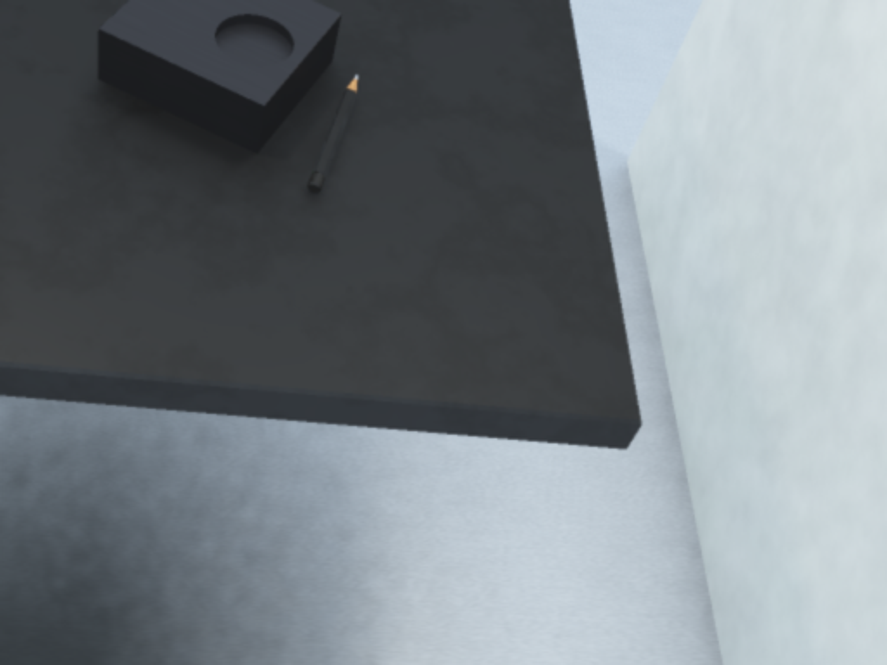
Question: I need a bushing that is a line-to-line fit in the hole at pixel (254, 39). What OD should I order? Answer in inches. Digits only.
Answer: 2

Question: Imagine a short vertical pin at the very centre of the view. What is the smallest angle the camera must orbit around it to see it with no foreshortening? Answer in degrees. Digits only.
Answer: 50

